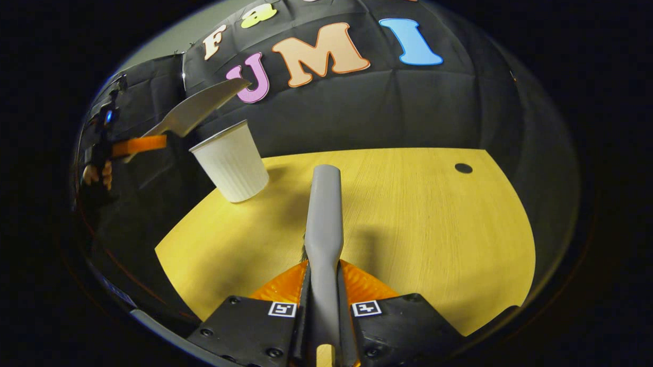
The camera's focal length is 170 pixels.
- What's the camera depth reading for the white ribbed plastic bin @ column 232, row 163?
[A] 0.695m
[B] 0.100m
[C] 0.364m
[D] 0.191m
- C
- When you look at this photo, can you tell me which of the two, the spot at column 375, row 269 or the spot at column 249, row 224, is positioned farther away from the camera that took it?
[A] the spot at column 249, row 224
[B] the spot at column 375, row 269
- A
- Is it the case that the spot at column 223, row 275 is closer to the camera than the spot at column 215, row 139?
[A] Yes
[B] No
- A
